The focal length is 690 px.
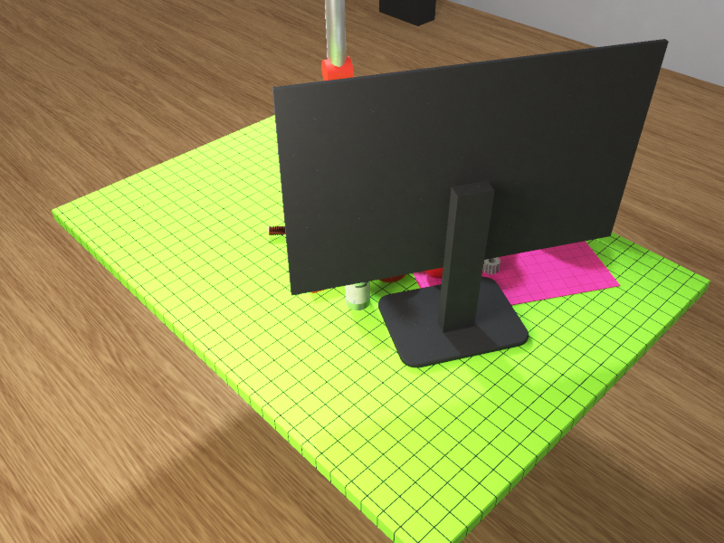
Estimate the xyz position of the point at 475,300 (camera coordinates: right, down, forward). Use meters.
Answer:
(0.181, 0.045, 1.102)

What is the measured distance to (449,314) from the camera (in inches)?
43.57

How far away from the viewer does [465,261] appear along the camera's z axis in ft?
3.42

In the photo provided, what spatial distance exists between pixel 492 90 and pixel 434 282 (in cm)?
43.3

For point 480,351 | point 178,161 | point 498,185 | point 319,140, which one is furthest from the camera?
point 178,161

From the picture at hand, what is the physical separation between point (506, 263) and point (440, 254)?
271mm

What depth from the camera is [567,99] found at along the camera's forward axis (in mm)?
934

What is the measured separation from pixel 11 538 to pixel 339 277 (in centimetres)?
129.1

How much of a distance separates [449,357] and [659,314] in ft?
1.27

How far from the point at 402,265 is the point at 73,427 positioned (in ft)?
4.53

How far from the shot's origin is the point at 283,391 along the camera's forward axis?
1054 mm

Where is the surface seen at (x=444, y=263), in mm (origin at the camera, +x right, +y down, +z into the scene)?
(127, -12, 1060)

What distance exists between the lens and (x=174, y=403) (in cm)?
206.2

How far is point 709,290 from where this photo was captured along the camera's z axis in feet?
8.00

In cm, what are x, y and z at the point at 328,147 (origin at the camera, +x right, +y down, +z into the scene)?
(-4.3, -15.7, 88.0)

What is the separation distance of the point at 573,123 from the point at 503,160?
0.11 m

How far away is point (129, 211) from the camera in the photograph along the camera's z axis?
55.45 inches

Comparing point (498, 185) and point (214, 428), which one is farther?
point (214, 428)

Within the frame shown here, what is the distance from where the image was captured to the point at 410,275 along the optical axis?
125.8 cm

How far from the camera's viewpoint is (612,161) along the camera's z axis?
1.03 metres

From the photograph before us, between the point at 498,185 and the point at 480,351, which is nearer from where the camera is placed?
the point at 498,185

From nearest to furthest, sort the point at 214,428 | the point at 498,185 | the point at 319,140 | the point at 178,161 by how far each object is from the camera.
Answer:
the point at 319,140 → the point at 498,185 → the point at 178,161 → the point at 214,428

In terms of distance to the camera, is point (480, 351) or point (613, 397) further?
point (613, 397)
